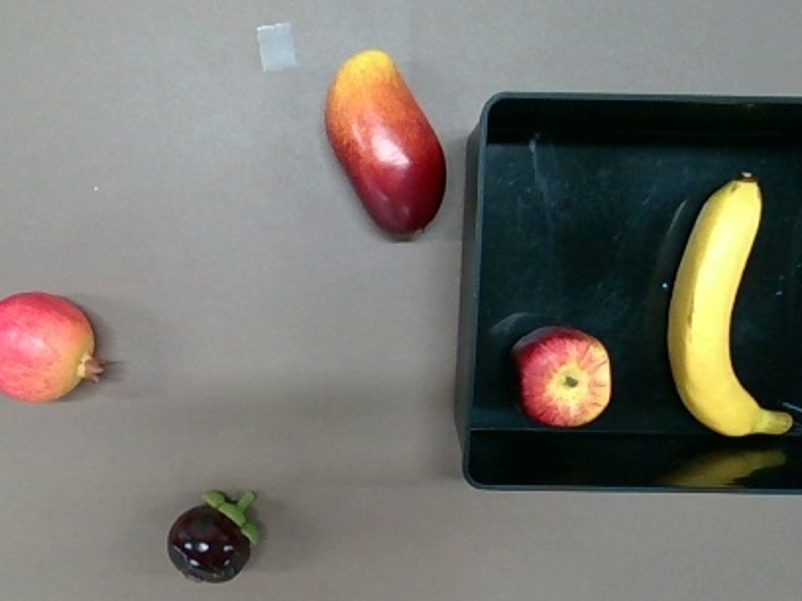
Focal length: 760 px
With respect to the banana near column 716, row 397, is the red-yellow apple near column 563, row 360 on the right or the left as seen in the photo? left
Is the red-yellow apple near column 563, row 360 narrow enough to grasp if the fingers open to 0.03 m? no
